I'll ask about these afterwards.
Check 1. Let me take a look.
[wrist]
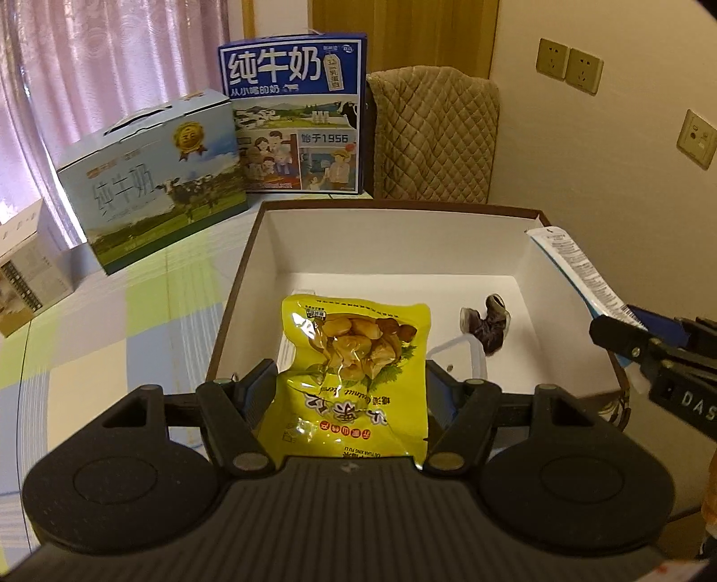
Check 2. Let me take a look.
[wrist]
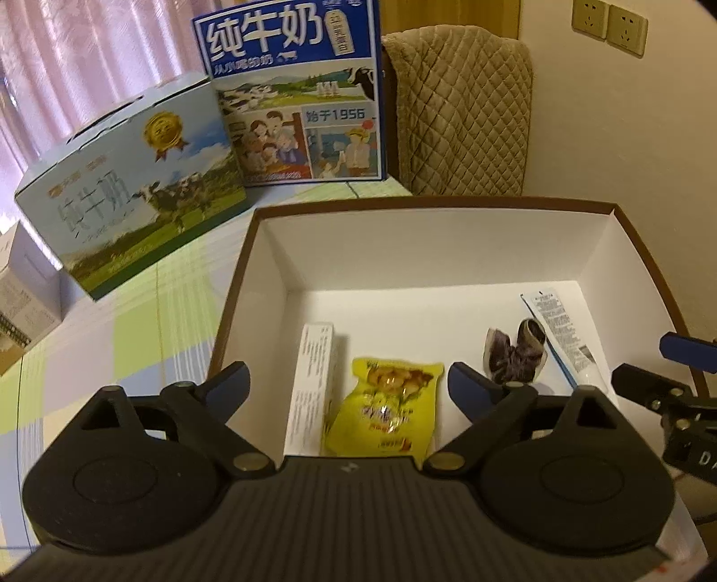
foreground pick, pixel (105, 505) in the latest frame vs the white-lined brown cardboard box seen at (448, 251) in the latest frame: pixel (105, 505) in the latest frame
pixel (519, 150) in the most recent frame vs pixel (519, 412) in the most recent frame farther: pixel (519, 150) in the most recent frame
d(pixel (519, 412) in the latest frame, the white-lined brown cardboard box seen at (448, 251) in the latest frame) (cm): 23.7
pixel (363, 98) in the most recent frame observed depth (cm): 36.6
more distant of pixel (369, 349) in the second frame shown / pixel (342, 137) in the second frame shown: pixel (342, 137) in the second frame shown
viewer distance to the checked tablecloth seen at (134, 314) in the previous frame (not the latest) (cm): 39.1
